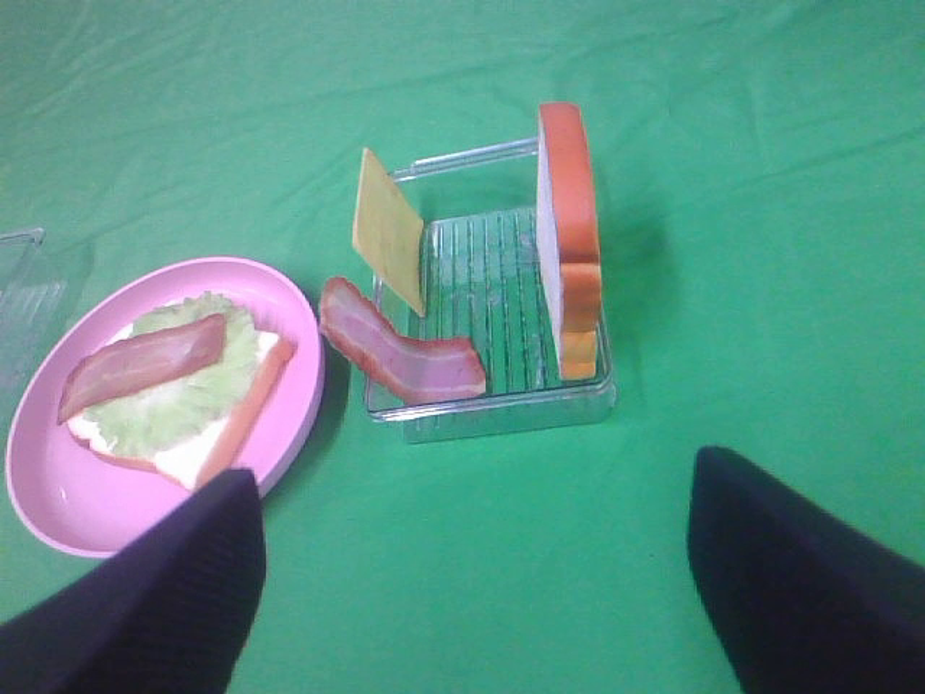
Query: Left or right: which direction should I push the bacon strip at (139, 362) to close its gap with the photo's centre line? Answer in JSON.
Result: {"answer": "right"}
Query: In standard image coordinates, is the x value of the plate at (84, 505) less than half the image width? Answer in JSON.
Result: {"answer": "yes"}
